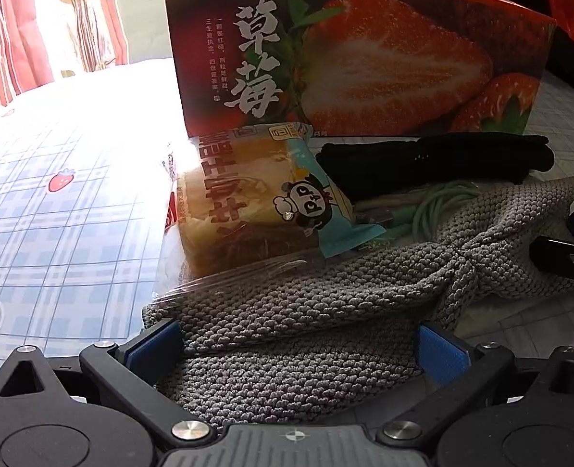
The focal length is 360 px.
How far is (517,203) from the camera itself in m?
0.162

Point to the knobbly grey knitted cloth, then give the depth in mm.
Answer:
(303, 299), 147 mm

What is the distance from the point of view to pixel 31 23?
0.443m

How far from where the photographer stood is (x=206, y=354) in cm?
14.0

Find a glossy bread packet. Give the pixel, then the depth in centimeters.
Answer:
(250,198), 16.7 centimeters

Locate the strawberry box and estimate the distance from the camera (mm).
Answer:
(351, 54), 226 mm

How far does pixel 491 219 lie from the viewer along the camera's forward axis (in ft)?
0.550

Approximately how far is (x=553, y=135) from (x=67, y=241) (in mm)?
462

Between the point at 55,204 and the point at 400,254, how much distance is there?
0.239 meters

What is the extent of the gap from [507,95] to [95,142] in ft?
1.200

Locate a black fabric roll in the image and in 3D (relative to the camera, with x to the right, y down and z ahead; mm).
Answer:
(437,160), at (96, -47, 212)

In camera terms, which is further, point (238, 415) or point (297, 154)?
point (297, 154)

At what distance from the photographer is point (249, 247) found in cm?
16.4

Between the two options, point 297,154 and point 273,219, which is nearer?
point 273,219

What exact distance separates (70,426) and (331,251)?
13.2 centimetres

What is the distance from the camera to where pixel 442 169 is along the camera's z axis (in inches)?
8.43

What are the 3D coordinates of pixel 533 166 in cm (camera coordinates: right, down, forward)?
(17.9, -5.0, 21.5)

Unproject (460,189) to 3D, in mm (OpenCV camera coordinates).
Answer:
(110, -28, 209)

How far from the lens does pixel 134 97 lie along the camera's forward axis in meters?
0.359

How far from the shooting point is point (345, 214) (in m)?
0.170

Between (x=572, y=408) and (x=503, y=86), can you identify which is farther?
(x=503, y=86)
